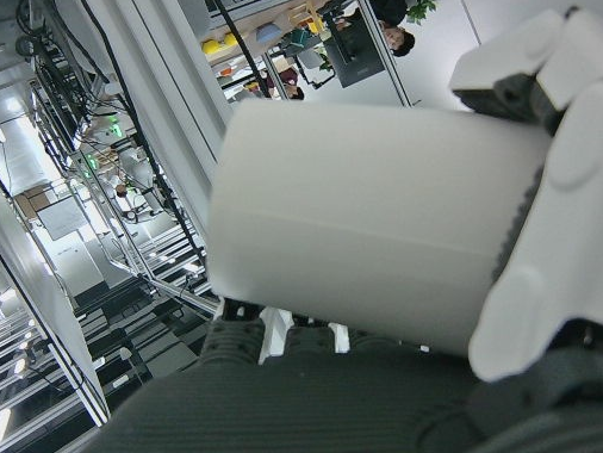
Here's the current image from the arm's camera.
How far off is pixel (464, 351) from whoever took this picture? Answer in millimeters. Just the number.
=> 128
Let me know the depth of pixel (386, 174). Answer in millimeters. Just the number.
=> 120
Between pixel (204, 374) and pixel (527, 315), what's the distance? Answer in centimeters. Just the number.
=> 6.2
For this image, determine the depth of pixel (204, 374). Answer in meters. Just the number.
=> 0.112
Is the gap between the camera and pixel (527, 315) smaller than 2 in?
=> no
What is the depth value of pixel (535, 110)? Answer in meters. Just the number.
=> 0.100
